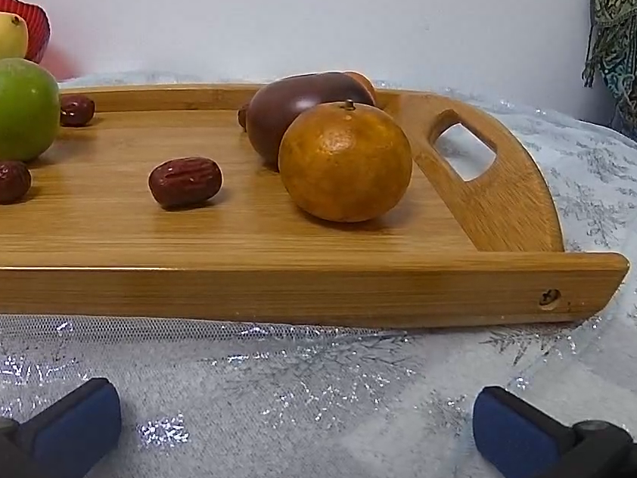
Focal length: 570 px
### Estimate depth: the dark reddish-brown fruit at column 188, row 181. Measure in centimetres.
Approx. 23.3 centimetres

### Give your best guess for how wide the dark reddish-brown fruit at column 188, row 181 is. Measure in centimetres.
Approx. 2.1 centimetres

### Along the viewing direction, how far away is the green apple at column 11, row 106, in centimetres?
Approx. 25.4 centimetres

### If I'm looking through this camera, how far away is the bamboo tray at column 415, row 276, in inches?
Approx. 6.7 inches

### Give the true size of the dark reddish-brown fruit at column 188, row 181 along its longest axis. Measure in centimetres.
Approx. 3.1 centimetres

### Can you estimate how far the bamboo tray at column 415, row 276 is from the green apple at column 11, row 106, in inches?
Approx. 8.5 inches

